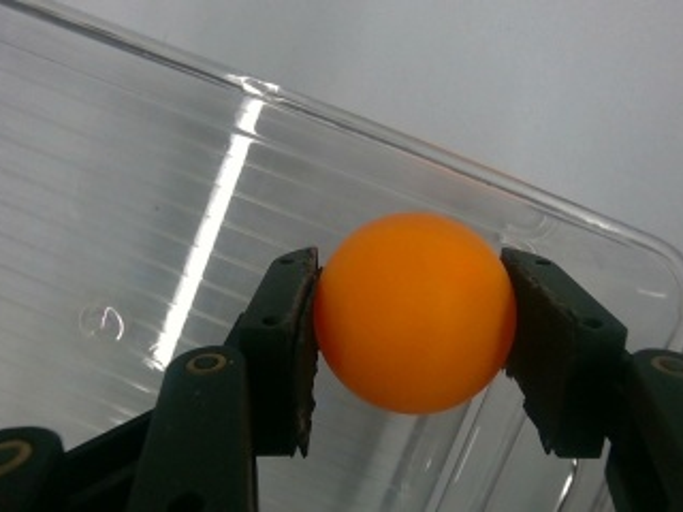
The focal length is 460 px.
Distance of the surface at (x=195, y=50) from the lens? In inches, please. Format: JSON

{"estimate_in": 6.1}

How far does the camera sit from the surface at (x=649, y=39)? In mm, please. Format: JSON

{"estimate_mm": 136}

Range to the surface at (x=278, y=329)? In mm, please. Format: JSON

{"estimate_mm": 71}

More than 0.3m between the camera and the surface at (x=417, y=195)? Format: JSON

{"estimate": false}

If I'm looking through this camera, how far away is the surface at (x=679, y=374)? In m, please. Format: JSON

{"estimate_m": 0.062}

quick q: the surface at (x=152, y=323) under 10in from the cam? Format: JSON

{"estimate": true}

